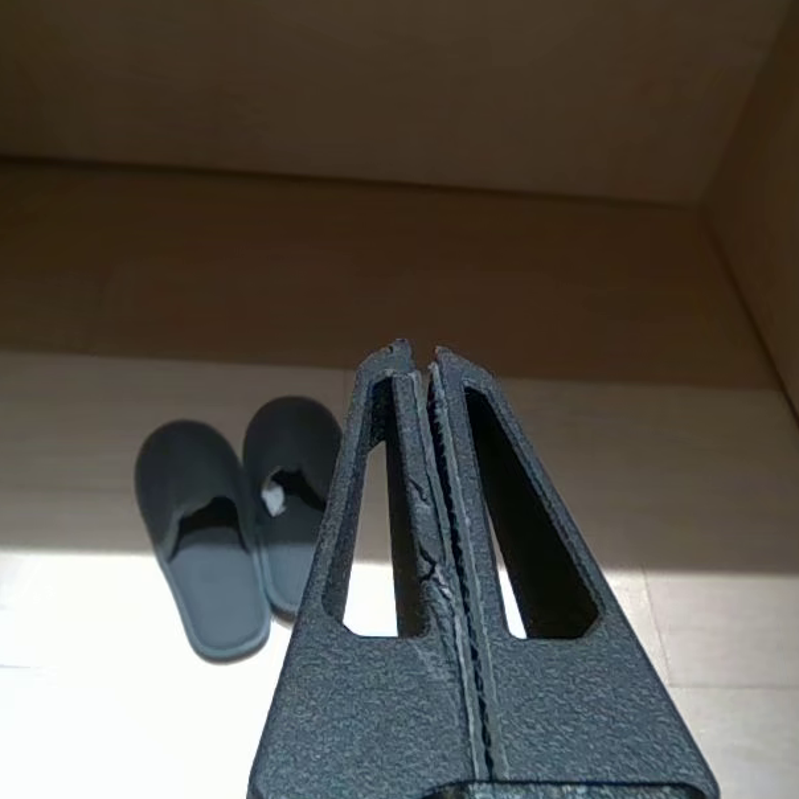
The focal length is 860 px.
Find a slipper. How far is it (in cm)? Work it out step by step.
Pixel: (191, 483)
Edges: (158, 557), (249, 524)
Apparent span = √((249 - 158)² + (557 - 524)²) = 97 px
Physical span ≈ 9.3 cm
Depth = focal length · physical span / apparent span = 860 · 9.3 / 97 = 82.5 cm
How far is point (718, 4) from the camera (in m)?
1.097
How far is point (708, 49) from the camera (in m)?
1.141
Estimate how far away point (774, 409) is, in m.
1.055
